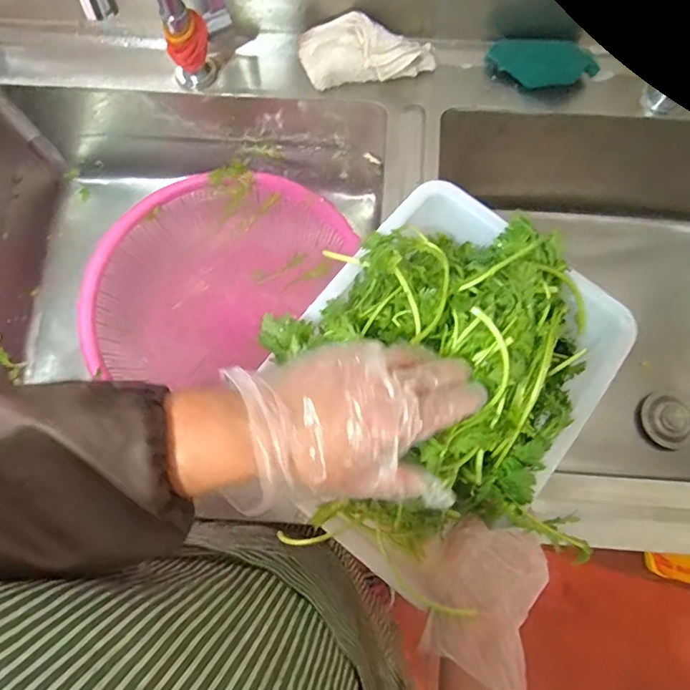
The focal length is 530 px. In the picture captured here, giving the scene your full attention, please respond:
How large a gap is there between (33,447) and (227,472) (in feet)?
0.313

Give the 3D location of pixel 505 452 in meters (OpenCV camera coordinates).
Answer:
(0.133, 0.089, 0.437)

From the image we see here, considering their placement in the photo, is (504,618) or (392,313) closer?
(504,618)

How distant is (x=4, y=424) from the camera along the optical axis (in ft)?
0.850

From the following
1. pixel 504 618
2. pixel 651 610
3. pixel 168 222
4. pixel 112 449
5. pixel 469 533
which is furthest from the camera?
pixel 651 610

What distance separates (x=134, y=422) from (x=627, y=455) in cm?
83.2

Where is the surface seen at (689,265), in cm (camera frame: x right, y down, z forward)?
(54.4, -12.6, 83.6)

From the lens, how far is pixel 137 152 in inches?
30.07

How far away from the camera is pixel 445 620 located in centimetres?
36.2

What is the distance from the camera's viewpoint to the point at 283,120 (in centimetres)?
68.3

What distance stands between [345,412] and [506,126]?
1.700 ft

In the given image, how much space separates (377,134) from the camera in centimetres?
68.8

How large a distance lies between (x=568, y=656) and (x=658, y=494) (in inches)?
37.15

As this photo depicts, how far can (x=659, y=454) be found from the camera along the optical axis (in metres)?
0.835

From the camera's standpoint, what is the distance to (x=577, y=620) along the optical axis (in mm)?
1249

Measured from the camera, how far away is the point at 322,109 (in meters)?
0.654

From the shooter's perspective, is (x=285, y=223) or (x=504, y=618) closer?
(x=504, y=618)

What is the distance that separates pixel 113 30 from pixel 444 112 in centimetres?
42.0

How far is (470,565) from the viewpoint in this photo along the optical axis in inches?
15.17

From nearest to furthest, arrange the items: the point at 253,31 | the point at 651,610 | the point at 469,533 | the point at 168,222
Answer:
the point at 469,533 < the point at 253,31 < the point at 168,222 < the point at 651,610

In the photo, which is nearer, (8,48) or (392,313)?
(392,313)

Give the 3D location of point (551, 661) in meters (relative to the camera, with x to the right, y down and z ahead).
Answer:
(0.483, 0.741, 1.239)

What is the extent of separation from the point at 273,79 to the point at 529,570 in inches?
24.77
